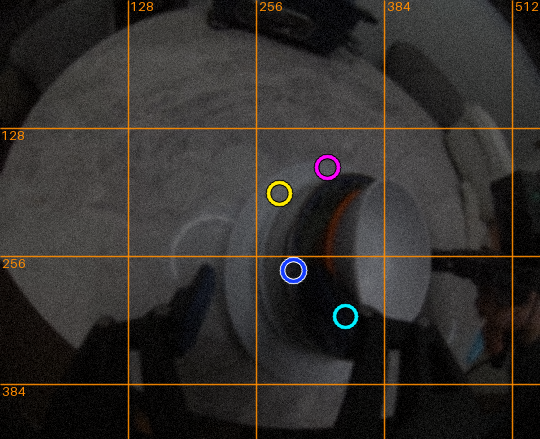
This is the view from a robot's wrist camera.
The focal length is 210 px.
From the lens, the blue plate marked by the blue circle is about 12.2 centimeters away.
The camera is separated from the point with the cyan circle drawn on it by 7.4 centimeters.
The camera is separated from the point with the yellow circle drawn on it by 17.4 centimeters.
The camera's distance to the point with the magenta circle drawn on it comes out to 19.7 centimeters.
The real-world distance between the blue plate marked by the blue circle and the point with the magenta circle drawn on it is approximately 12.0 centimeters.
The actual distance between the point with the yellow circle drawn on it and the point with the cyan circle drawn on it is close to 11.8 centimeters.
